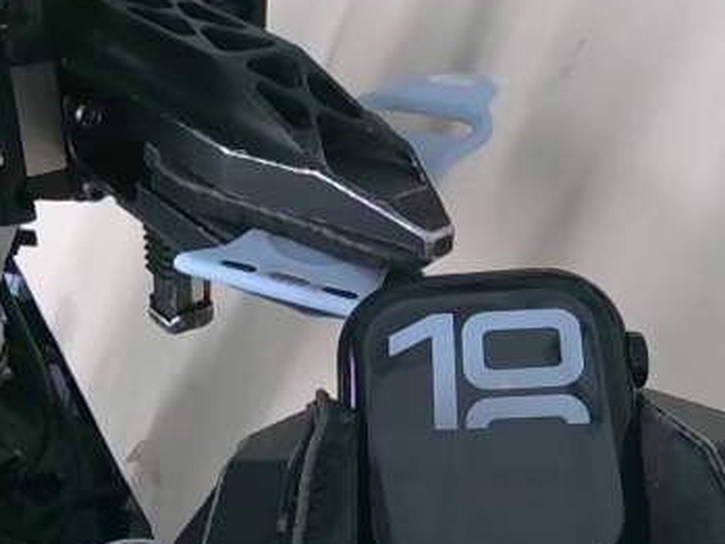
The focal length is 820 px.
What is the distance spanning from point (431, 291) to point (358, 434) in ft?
0.072

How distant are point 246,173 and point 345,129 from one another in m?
0.017

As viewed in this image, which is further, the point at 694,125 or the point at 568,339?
the point at 694,125

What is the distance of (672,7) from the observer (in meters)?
0.198

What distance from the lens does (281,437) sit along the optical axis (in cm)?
8.7

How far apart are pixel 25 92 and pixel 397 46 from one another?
17.3 centimetres

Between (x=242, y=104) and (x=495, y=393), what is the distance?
0.054m

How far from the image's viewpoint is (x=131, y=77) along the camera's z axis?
5.09 inches

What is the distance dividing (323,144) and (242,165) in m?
0.013

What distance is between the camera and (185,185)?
12.9 centimetres

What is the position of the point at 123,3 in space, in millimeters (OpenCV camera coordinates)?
(-38, -43, 137)

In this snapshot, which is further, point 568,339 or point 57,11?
point 57,11

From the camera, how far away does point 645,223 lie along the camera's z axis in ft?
0.616

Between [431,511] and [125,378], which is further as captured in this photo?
[125,378]

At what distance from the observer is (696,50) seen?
188 mm

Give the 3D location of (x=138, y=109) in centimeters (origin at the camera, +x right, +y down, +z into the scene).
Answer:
(-3.4, -2.5, 12.9)

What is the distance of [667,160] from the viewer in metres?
0.187

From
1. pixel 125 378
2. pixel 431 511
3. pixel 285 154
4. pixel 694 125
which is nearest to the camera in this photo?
pixel 431 511

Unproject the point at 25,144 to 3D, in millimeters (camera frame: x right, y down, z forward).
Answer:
(-56, -21, 141)

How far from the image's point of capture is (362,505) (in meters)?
0.091

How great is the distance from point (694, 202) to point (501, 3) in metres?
0.101

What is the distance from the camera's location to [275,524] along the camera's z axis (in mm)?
69

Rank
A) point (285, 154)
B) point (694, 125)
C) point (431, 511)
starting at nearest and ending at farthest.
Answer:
point (431, 511) < point (285, 154) < point (694, 125)
